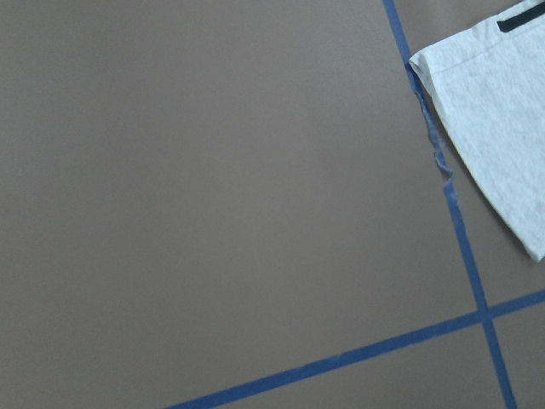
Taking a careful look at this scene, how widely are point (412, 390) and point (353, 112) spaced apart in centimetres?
24.1

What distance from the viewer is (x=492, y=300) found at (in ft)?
1.129

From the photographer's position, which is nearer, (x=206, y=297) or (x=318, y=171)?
(x=206, y=297)

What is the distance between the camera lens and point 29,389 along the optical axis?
290mm

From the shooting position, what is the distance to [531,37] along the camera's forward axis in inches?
15.39

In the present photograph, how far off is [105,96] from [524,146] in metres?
0.381

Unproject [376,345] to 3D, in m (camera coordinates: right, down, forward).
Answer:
(0.086, 0.114, 0.327)

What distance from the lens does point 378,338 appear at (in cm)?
32.7

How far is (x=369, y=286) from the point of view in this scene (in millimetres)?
333

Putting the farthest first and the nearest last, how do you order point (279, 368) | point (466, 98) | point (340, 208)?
1. point (466, 98)
2. point (340, 208)
3. point (279, 368)

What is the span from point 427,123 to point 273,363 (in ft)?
0.822

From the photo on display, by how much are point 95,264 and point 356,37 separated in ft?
0.995

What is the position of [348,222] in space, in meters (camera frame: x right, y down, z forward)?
(0.065, 0.014, 0.340)

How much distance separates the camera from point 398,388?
323mm

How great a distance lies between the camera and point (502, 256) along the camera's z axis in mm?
352

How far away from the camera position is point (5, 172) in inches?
12.31

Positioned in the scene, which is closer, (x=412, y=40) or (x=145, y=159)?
(x=145, y=159)

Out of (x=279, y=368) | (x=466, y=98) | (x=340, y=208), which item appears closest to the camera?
(x=279, y=368)

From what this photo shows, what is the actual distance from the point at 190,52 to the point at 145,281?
200 mm

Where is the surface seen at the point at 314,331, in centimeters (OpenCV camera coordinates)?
(3.4, 10.1, 32.2)

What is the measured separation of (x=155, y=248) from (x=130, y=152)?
0.082 m

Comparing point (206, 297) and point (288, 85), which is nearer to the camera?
point (206, 297)

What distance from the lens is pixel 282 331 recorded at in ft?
1.045
